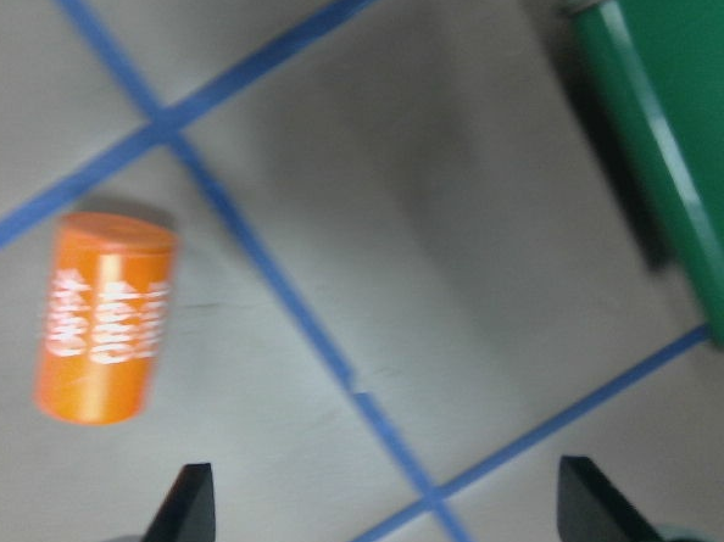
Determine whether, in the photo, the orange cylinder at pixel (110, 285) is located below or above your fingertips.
above
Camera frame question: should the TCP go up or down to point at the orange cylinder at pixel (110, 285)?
up
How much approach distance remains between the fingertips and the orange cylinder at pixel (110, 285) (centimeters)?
7.1 cm
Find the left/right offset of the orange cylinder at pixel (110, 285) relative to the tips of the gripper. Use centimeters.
10.4 cm left
